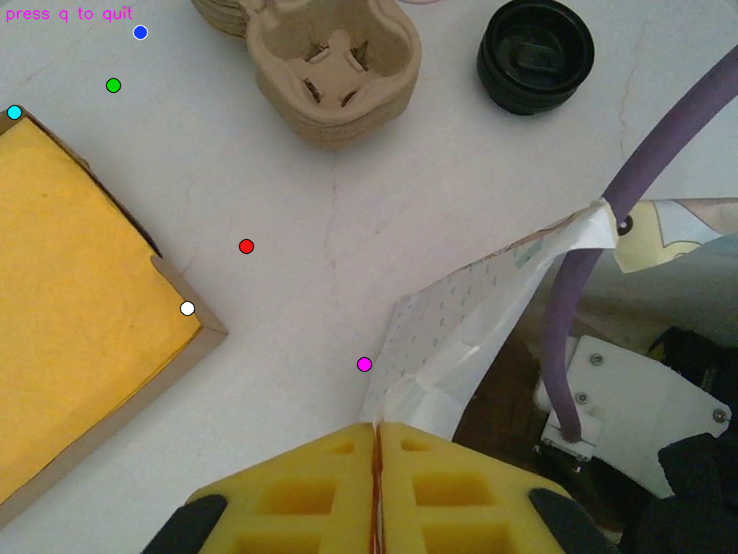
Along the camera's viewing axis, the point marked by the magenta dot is three hundred forty-three millimetres out.
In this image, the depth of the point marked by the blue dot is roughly three hundred eighty-six millimetres.
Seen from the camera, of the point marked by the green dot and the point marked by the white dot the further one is the point marked by the green dot.
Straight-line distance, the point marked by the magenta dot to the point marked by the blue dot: three hundred forty millimetres.
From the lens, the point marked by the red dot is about three hundred fifty-five millimetres away.
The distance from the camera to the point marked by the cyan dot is three hundred eight millimetres.
